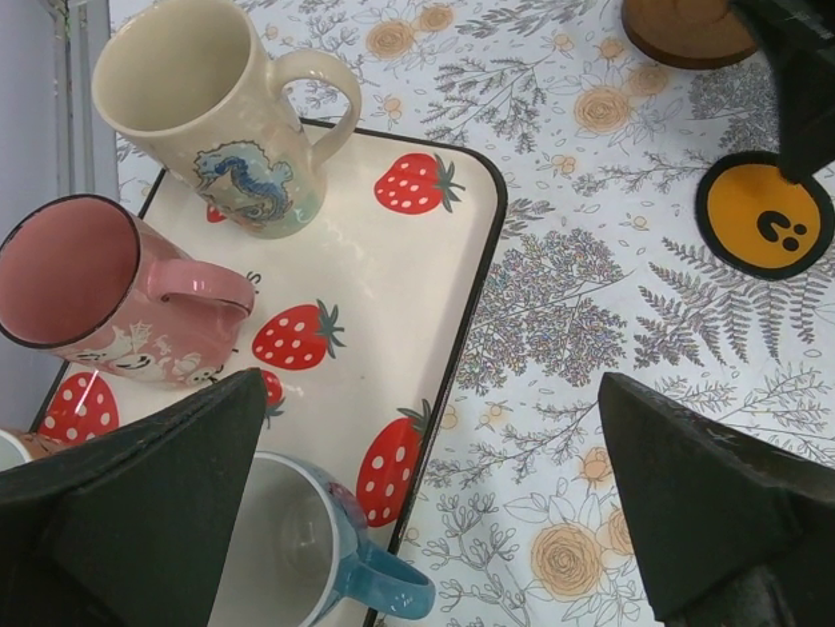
| the pink cup - width | 3 in |
| range to the blue mug | 13 in |
| farther from camera (the blue handle vs the pink cup) | the pink cup |
| the cream strawberry-print tray depth estimate | 15 in |
